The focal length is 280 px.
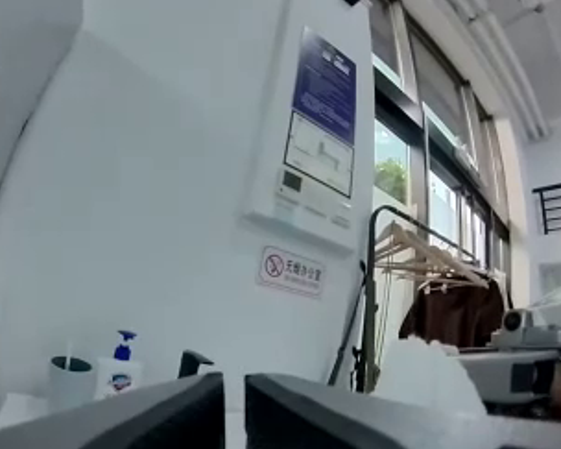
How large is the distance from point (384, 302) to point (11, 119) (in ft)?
5.441

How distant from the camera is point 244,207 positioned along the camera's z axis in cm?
78.6

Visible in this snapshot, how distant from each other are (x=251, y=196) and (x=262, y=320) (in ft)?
1.162

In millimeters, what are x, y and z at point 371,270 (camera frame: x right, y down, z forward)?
(317, 156, 952)

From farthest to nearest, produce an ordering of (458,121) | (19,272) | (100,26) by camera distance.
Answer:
(458,121) → (100,26) → (19,272)

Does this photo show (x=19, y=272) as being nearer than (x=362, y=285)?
Yes

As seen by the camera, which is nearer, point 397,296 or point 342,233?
point 342,233

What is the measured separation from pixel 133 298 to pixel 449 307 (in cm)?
143.4

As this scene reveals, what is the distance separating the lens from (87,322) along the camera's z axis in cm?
49.8

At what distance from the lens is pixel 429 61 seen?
10.918ft

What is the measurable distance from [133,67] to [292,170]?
1.800ft

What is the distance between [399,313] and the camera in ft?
5.071

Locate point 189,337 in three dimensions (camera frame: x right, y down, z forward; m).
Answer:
(-0.223, 0.282, 0.634)

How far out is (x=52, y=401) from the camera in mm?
327

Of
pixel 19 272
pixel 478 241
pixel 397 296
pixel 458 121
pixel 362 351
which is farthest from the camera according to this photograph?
pixel 458 121

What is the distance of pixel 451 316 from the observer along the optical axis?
1286mm

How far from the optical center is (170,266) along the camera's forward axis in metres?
0.635

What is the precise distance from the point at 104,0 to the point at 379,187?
1.813 m

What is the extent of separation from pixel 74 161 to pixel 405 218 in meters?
1.180

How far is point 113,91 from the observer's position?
0.602 meters

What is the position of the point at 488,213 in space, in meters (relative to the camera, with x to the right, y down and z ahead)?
(2.517, -0.158, 3.083)

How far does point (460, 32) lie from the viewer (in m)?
3.234

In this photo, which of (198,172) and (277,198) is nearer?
(198,172)
